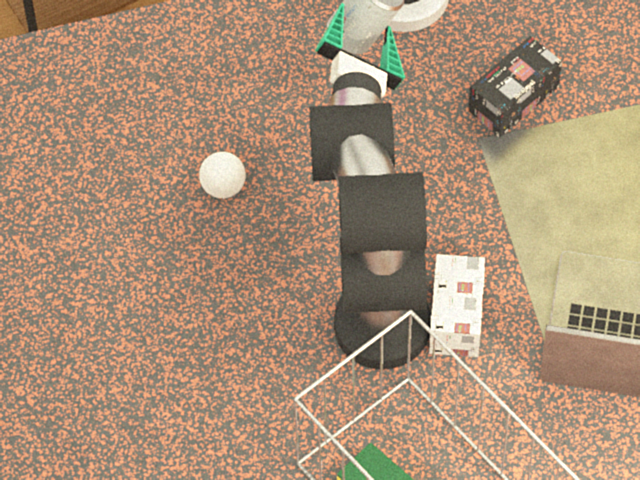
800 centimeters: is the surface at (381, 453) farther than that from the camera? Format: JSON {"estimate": false}
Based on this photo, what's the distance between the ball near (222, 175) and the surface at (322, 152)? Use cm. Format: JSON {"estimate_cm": 26}
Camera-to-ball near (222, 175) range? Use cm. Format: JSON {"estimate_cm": 393}
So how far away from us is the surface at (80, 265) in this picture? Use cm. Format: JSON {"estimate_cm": 392}
